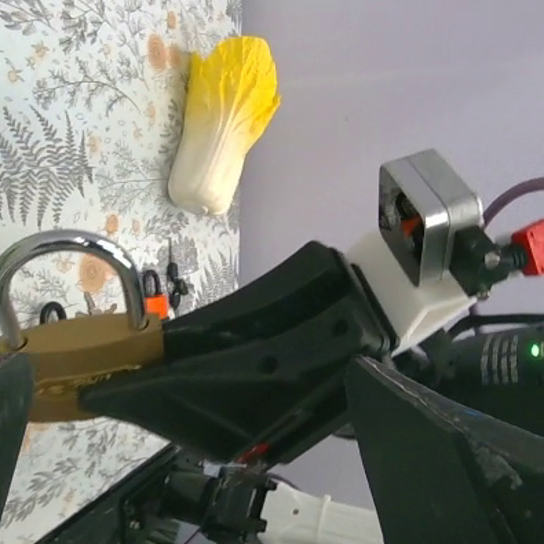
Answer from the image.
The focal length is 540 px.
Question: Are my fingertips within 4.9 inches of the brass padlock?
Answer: Yes

